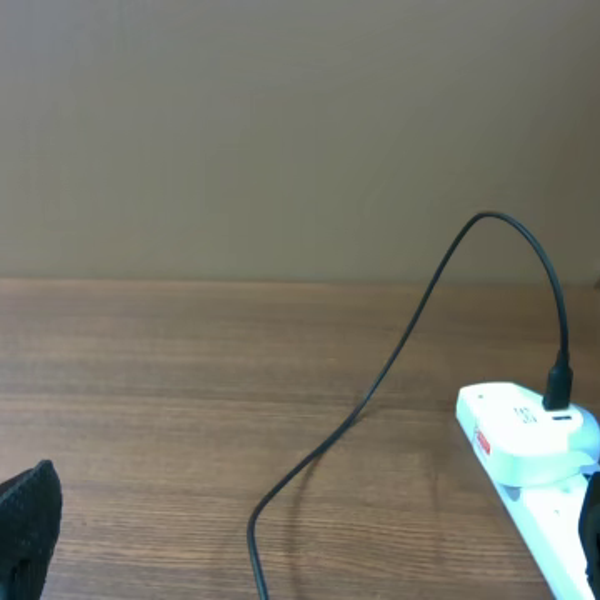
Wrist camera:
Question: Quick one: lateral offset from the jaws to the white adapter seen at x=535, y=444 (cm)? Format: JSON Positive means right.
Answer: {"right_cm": 11.8}

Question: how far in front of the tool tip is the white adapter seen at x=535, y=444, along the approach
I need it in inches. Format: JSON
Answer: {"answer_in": 6.6}

